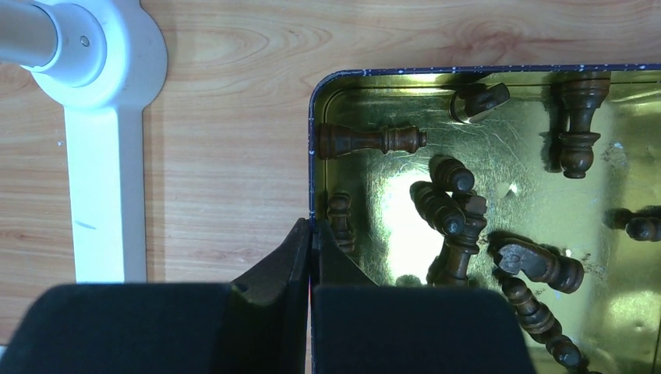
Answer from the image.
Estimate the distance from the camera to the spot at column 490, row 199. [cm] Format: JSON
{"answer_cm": 16.6}
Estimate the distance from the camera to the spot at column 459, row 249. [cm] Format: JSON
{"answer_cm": 15.7}
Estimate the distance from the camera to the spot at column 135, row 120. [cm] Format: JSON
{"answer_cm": 17.6}
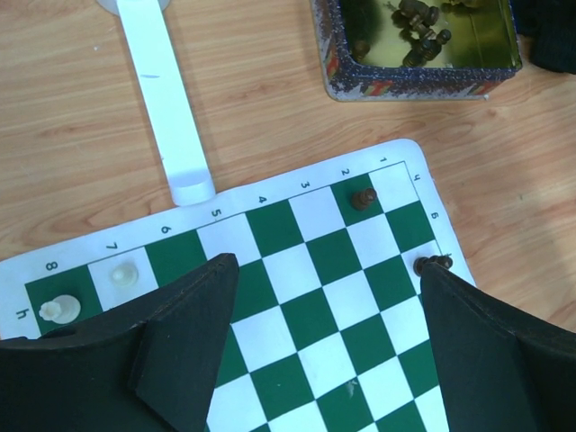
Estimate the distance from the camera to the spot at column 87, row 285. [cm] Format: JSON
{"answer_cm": 27.4}
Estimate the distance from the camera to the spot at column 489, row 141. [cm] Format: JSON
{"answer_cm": 36.2}
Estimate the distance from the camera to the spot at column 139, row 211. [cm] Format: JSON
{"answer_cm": 29.0}
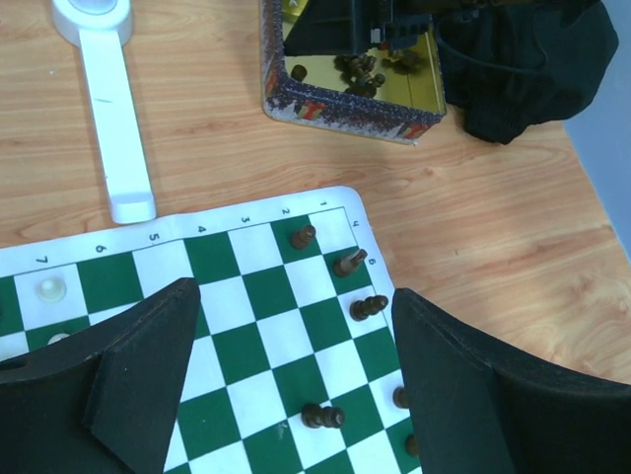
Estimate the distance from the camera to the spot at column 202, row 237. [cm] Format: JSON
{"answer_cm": 32.5}
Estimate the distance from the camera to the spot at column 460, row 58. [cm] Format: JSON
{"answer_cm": 45.9}
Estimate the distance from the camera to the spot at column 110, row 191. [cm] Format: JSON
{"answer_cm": 28.8}
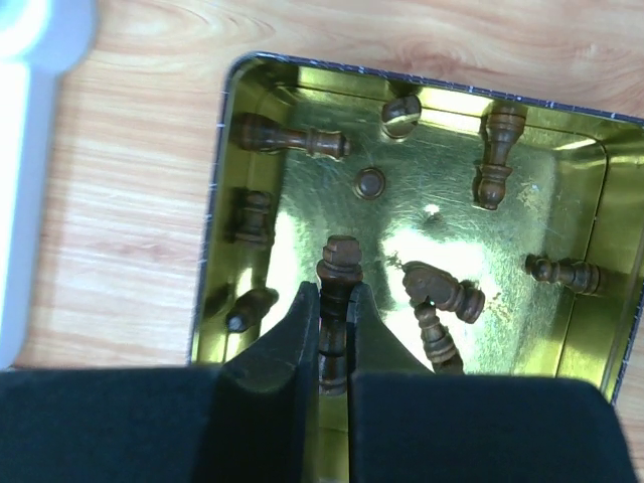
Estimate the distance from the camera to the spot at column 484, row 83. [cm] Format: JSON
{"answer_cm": 20.2}
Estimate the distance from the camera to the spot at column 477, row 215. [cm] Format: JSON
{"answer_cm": 20.8}
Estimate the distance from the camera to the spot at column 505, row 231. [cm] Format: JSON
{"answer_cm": 20.7}
